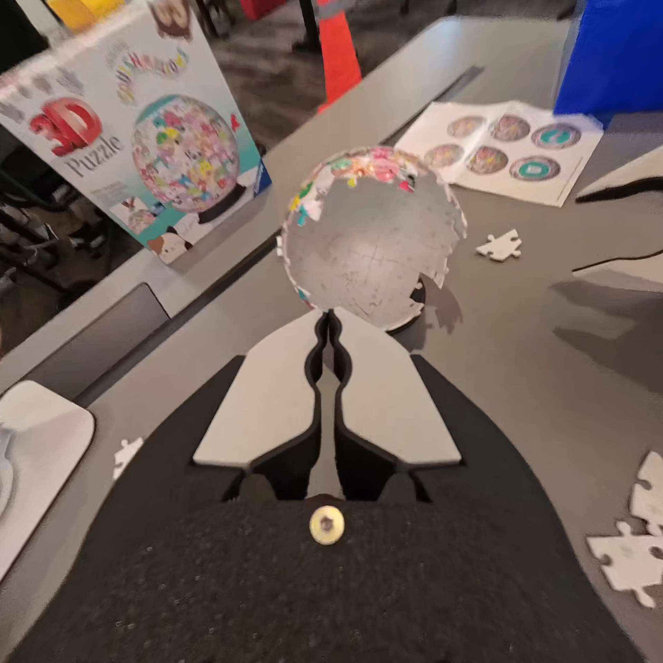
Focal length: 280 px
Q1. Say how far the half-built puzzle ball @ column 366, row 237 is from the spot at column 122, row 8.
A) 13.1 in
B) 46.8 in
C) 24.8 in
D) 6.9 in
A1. A

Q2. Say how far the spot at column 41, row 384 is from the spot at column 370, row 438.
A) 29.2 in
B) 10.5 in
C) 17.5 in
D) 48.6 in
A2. C

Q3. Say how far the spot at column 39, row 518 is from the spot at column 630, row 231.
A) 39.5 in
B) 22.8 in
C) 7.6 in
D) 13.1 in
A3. B

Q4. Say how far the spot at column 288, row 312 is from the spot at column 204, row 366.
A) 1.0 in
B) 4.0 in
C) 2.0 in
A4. B

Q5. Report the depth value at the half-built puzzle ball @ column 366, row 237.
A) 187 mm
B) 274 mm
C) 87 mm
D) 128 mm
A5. A

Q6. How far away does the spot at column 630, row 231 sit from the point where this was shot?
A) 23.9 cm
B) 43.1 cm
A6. A

